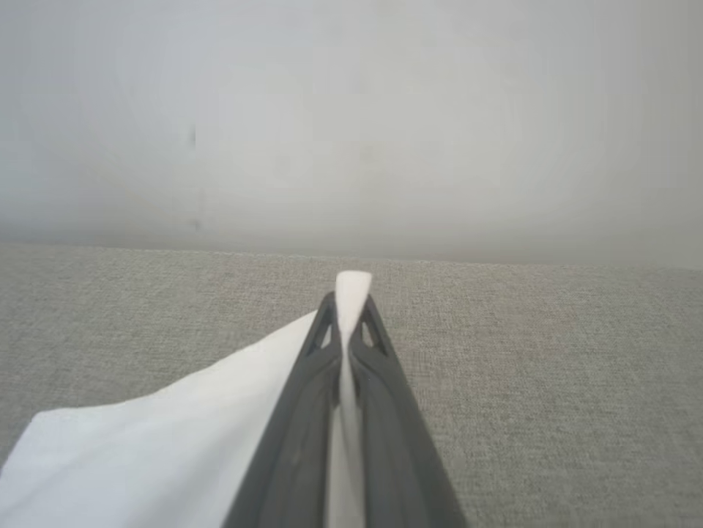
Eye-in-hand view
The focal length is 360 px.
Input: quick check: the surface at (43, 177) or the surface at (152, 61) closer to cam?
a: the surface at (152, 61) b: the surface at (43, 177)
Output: a
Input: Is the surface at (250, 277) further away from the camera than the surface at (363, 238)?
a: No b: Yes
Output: a
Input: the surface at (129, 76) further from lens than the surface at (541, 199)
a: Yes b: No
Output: b
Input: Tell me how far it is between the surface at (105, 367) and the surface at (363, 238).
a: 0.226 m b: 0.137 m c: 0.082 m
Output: a
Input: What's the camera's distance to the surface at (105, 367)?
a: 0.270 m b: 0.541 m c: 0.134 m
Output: c
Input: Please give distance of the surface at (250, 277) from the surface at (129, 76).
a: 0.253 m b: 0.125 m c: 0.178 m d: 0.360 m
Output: c
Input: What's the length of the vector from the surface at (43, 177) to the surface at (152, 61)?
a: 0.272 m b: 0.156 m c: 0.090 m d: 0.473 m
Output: b
